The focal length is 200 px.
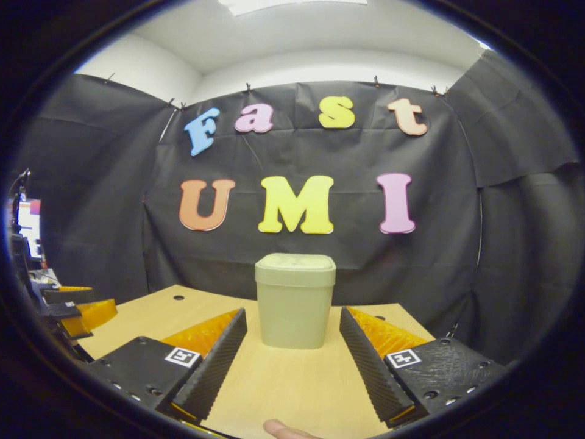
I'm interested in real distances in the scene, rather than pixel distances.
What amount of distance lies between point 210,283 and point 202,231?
1.012 ft

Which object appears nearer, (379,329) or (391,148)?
(379,329)

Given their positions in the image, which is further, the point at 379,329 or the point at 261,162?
the point at 261,162

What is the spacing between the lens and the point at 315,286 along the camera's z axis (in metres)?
0.439

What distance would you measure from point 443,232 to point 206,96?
5.858ft

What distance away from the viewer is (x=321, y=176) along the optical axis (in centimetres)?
91.2

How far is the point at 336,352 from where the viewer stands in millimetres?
439

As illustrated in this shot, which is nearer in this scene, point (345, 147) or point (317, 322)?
point (317, 322)

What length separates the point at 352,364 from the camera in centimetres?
36.9

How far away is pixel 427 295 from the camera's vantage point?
27.65 inches

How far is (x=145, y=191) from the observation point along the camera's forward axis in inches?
36.21

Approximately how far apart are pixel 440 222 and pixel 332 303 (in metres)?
0.670

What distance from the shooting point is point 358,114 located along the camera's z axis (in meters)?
0.881

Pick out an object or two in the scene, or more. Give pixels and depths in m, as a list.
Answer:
- closed garbage bin (295, 302): 0.444 m

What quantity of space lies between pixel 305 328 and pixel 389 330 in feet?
1.413

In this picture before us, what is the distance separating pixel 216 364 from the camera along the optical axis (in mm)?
70

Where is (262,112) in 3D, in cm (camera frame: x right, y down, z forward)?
(-18.2, -72.3, 98.8)

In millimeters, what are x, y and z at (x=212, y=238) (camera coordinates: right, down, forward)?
(-402, 104, 923)
